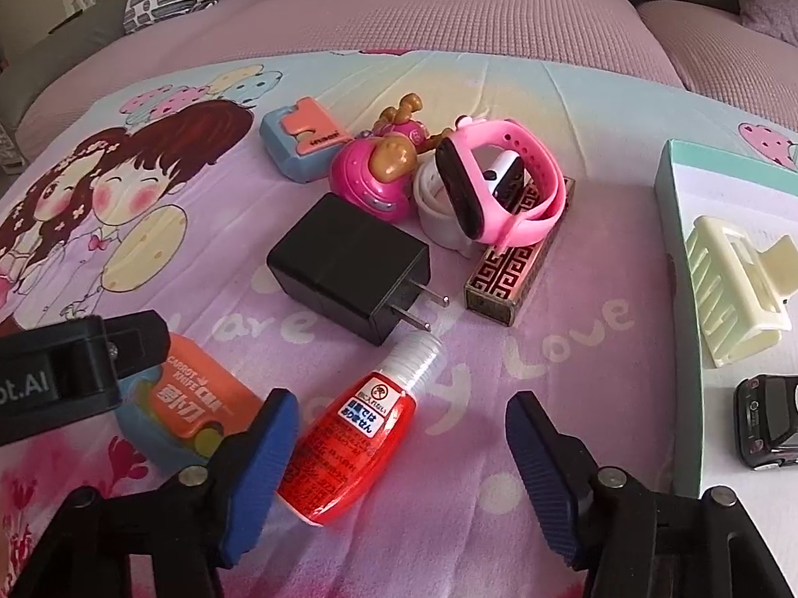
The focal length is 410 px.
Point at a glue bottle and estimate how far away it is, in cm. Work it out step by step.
Pixel: (344, 451)
Endpoints: (335, 399), (394, 450)
Apparent size = √((394 − 335)² + (450 − 399)²) = 78 px
Physical size ≈ 2.4 cm
Distance from the camera = focal length × physical size / apparent size = 410 × 2.4 / 78 = 12.6 cm
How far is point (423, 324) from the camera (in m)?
0.147
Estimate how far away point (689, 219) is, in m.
0.159
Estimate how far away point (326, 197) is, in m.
0.165
